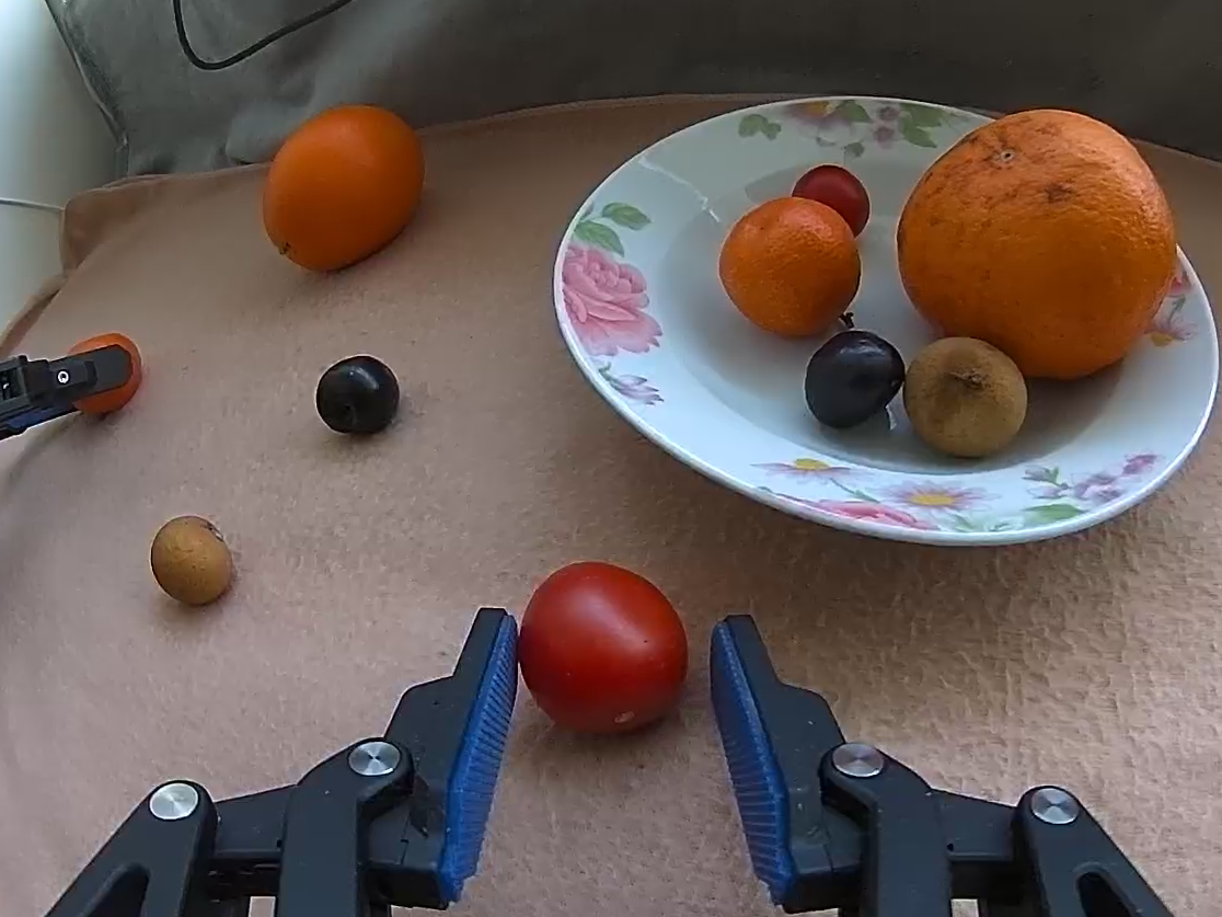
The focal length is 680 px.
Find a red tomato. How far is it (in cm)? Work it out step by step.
Pixel: (602, 648)
Edge pixels: (603, 562), (603, 734)
Apparent size = 734 - 562 = 172 px
Real size ~ 3.1 cm
Distance = focal length * real size / apparent size = 680 * 3.1 / 172 = 12.3 cm
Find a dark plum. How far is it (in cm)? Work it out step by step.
Pixel: (357, 393)
Edge pixels: (357, 355), (357, 436)
Apparent size = 436 - 355 = 81 px
Real size ~ 2.4 cm
Distance = focal length * real size / apparent size = 680 * 2.4 / 81 = 20.1 cm
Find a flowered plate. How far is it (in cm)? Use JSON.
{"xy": [669, 384], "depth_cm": 14.9}
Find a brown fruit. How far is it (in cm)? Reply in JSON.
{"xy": [194, 557], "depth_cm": 15.6}
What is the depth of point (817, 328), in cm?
16.5
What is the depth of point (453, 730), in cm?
8.5
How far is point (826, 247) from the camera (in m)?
0.15
